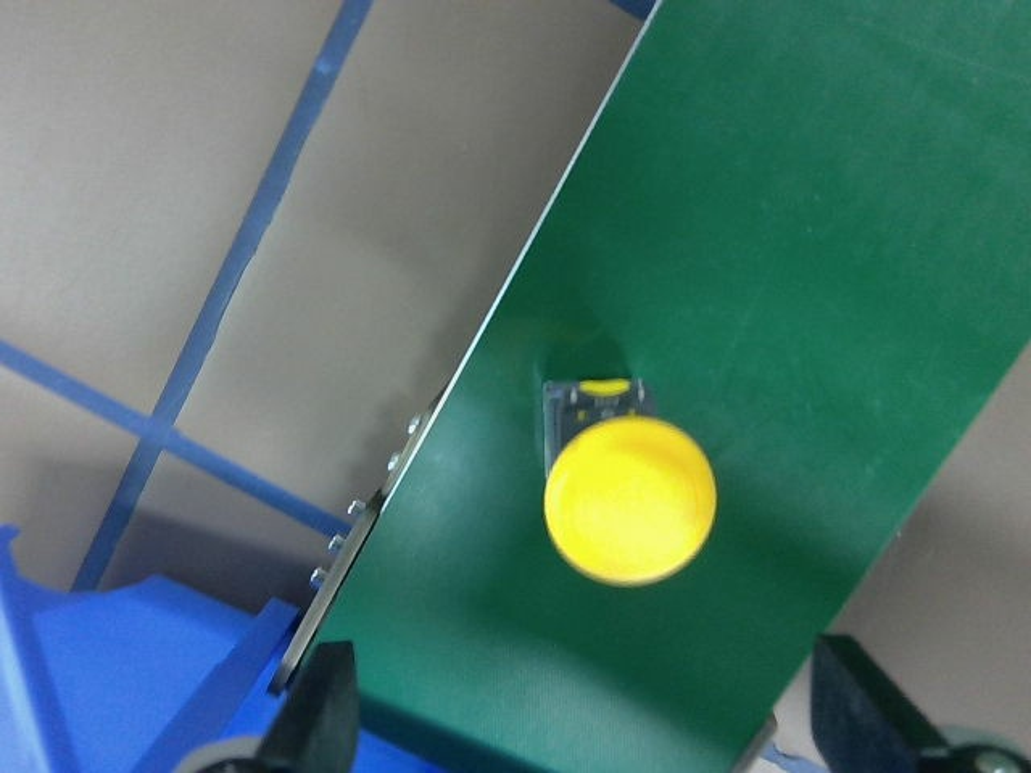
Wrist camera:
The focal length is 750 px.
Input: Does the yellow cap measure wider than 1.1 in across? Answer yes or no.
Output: yes
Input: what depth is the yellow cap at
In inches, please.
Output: about 6.8 in
